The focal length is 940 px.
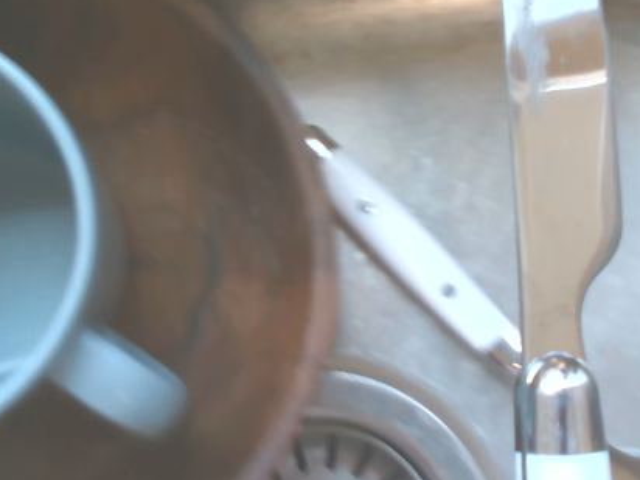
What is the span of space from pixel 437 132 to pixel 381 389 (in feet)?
0.251

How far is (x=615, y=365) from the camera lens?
0.264 m

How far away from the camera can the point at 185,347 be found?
27.2 centimetres

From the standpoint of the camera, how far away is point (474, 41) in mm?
278

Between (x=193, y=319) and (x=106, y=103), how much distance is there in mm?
68

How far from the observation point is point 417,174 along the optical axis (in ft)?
0.908

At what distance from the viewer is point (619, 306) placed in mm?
266

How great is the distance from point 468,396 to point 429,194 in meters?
0.059

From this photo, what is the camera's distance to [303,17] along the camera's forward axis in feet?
0.919

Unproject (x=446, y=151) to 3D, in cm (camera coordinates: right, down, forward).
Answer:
(3.8, -2.6, 27.7)

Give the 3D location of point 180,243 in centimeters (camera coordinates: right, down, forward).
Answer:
(-4.0, 0.1, 27.6)

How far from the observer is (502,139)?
0.904ft

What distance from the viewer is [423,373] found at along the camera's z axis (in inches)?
10.48

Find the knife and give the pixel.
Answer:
[555,129]

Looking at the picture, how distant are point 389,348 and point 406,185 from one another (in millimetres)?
48
